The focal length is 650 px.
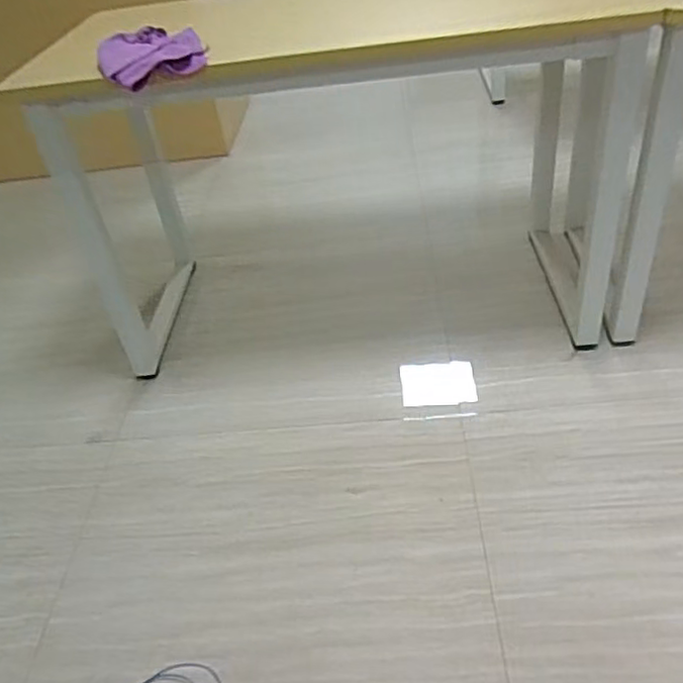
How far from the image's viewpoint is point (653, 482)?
1256mm

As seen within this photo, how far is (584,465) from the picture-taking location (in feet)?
4.31

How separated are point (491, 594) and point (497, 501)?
0.19 m

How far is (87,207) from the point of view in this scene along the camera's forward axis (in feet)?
4.97

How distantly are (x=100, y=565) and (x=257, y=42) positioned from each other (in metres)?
1.41

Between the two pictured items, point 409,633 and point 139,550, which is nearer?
point 409,633

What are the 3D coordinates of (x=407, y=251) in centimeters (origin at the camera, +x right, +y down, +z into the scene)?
(20.9, -28.5, 205.1)

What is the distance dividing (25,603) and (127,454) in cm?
40.3

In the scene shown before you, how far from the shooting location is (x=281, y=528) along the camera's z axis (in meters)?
1.32

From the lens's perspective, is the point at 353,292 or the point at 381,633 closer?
the point at 381,633

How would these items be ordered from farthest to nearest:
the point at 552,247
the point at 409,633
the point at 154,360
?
1. the point at 552,247
2. the point at 154,360
3. the point at 409,633

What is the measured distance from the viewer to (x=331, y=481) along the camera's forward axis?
1.39 meters

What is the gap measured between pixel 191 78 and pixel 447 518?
0.97 m

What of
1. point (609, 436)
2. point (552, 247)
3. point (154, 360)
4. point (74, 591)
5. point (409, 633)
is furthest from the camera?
point (552, 247)

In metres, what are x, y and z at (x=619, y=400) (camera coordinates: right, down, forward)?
(0.642, 0.136, 1.500)

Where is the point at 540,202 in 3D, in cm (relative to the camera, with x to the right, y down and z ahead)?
(61.6, -43.1, 201.6)

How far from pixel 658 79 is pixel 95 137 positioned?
1.20 metres

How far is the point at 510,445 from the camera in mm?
1389

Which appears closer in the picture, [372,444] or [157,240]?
[372,444]

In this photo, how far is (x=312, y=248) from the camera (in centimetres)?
209.5

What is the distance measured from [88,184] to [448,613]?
1.20 metres

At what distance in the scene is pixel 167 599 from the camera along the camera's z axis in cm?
122.7

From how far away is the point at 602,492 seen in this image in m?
1.26
